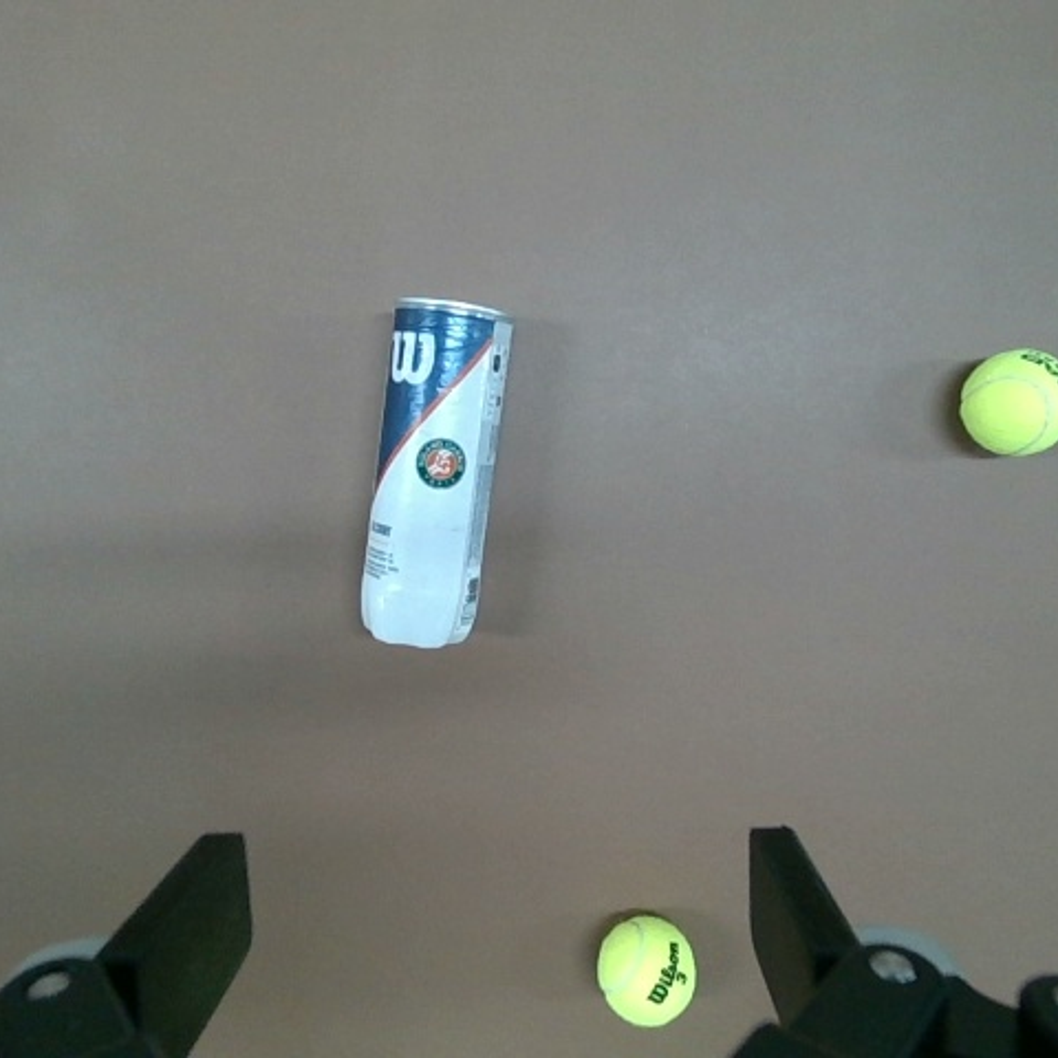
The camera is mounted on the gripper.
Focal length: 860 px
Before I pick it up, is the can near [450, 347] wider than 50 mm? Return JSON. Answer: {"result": true}
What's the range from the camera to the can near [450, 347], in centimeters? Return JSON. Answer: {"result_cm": 50.3}
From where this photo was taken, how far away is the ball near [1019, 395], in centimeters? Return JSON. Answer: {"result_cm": 50.9}
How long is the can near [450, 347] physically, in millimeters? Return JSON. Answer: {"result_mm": 208}
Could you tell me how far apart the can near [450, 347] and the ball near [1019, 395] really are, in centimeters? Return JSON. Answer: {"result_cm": 34.1}
